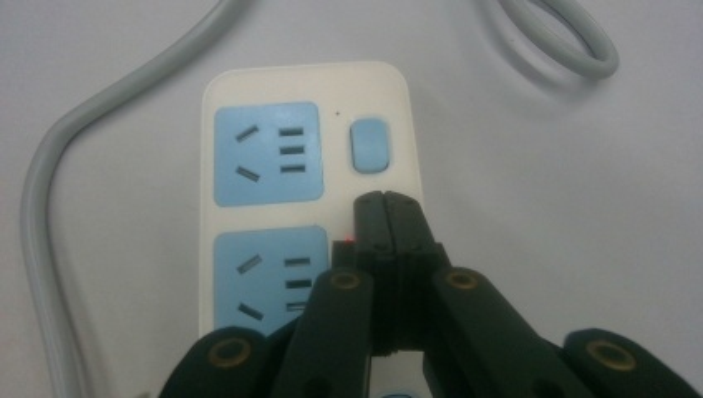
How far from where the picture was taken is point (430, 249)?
0.254 ft

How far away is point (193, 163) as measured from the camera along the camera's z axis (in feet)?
0.473

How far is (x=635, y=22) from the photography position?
0.538 ft

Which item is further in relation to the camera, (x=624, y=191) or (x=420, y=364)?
(x=624, y=191)

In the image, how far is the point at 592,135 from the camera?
0.151 m

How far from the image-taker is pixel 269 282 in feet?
0.346

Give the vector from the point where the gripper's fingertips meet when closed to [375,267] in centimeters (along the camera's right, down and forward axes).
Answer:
(-0.4, 0.6, -3.6)

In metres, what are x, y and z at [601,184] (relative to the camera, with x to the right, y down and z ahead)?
(0.102, -0.006, 0.146)

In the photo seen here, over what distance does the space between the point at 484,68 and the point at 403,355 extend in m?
0.127

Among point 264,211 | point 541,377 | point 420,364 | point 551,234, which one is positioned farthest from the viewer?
point 551,234

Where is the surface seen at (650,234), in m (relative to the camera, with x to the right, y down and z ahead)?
(0.119, 0.014, 0.142)

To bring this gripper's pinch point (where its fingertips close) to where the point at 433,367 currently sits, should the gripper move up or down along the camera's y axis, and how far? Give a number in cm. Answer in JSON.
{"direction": "down", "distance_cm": 2.5}

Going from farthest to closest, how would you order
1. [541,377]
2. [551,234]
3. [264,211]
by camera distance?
[551,234]
[264,211]
[541,377]

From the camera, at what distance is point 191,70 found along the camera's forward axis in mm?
153

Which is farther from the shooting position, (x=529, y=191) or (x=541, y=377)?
(x=529, y=191)

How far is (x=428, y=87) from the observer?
6.05 inches

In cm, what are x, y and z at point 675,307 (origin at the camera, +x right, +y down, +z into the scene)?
(12.3, 4.1, 13.6)

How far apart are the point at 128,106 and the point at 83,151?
25 millimetres

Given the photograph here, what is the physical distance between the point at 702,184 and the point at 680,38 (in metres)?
0.069

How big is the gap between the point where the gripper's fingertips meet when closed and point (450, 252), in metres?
0.041

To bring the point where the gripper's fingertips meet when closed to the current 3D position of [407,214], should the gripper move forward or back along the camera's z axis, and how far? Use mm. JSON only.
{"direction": "back", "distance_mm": 25}

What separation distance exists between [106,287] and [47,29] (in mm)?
117

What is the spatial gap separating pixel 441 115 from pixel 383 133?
0.152ft

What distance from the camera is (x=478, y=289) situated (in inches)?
2.70

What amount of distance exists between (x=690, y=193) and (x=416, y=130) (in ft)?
0.375

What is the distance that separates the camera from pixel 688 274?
13.8 cm
